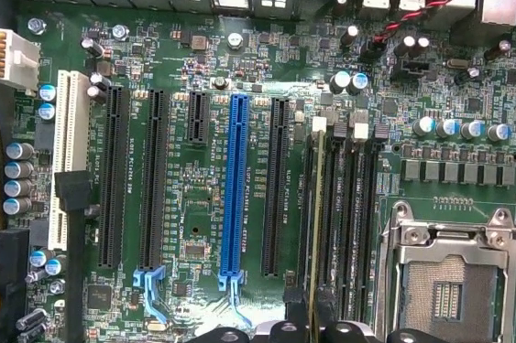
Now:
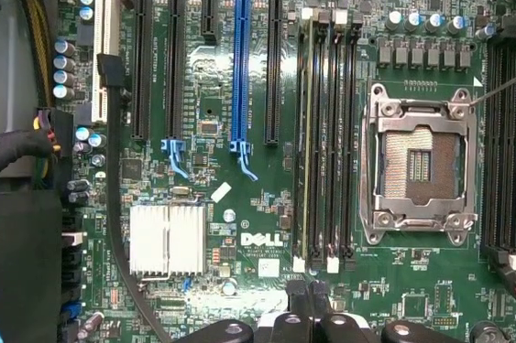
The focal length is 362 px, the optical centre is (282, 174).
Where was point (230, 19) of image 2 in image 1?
[224, 118]
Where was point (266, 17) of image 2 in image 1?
[268, 118]
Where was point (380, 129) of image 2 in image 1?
[403, 259]
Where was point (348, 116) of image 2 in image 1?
[364, 241]
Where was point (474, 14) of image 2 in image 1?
out of view
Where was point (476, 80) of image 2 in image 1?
out of view
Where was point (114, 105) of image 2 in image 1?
[75, 231]
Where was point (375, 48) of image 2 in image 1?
[399, 157]
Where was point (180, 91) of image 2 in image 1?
[159, 207]
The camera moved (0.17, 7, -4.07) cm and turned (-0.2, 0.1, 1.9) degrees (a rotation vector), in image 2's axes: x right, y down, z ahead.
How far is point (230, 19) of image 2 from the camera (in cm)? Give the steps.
Same point in image 1: (224, 118)
Lens distortion: small
Corrected for the turn = (224, 118) rotated by (0.2, -0.1, -1.9) degrees = (221, 119)
Shift in y = 119 - 19 = 100 px
Pixels from centre = 119 - 174 = -55 px
Depth = (focal length * move down - pixels from centre * move ahead) / shift = (362 * 7 - (-55) * (-4.07)) / 100 = (2534 - 223.85) / 100 = 2310.15 / 100 = 23.1 cm
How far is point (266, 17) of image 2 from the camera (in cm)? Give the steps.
Same point in image 1: (268, 118)
Lens distortion: small
Corrected for the turn = (268, 118) rotated by (0.2, -0.1, -1.9) degrees = (265, 117)
Shift in y = 117 - 17 = 100 px
Pixels from centre = 117 - 174 = -57 px
Depth = (focal length * move down - pixels from centre * move ahead) / shift = (362 * 7 - (-57) * (-4.07)) / 100 = (2534 - 231.99) / 100 = 2302.01 / 100 = 23.0 cm
